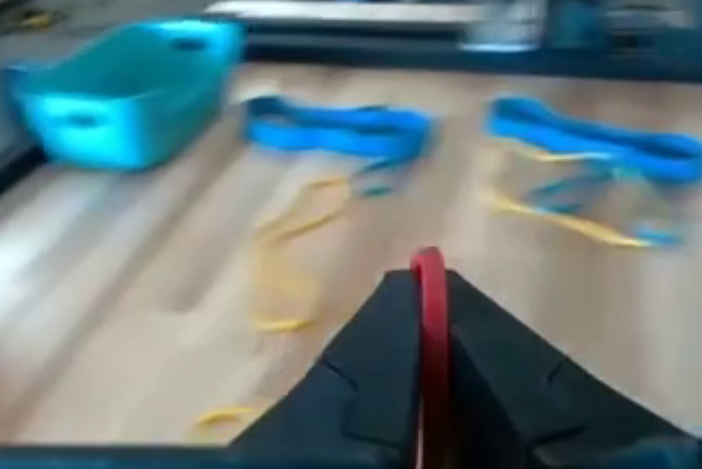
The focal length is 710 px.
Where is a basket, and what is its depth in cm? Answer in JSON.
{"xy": [118, 103], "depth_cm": 45.6}
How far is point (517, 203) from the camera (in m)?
0.429
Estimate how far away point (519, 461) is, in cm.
6.2
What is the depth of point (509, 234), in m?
0.404
